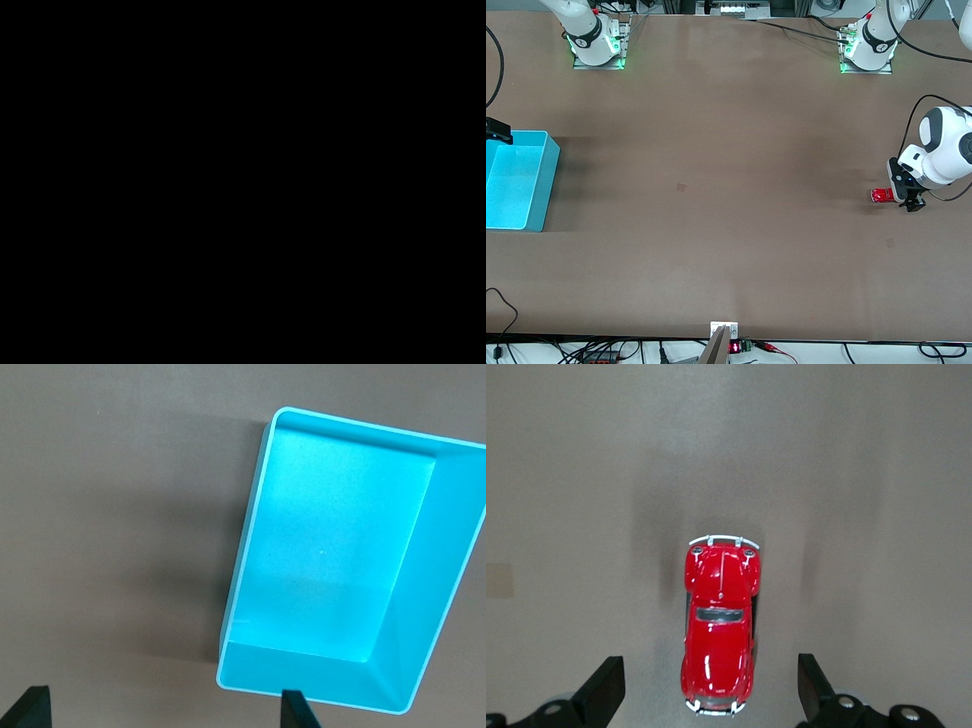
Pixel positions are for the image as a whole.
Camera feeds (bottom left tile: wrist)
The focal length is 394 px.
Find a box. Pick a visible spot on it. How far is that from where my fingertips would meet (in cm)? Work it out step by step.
Where the fingertips would meet: pixel (169, 699), depth ≈ 16.4 cm
Box: pixel (448, 575), depth ≈ 44.0 cm
Forward = object depth - fingertip depth = 44.0 - 16.4 = 27.6 cm
Right of the fingertips ≈ 29.7 cm
Down from the fingertips ≈ -3.8 cm
Total distance = sqrt(forward^2 + right^2 + down^2) = sqrt(27.6^2 + 29.7^2 + (-3.8)^2) = 40.7 cm
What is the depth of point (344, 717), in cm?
59.5
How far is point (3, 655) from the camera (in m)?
0.565
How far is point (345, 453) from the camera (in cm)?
48.7
